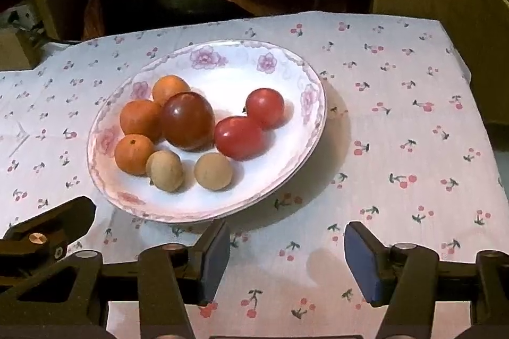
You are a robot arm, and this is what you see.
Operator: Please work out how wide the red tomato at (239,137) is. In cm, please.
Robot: roughly 3.5 centimetres
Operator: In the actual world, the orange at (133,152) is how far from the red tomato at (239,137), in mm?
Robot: roughly 77 millimetres
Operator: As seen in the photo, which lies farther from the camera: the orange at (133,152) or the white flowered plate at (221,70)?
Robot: the white flowered plate
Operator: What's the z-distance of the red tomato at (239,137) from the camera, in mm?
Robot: roughly 263 millimetres
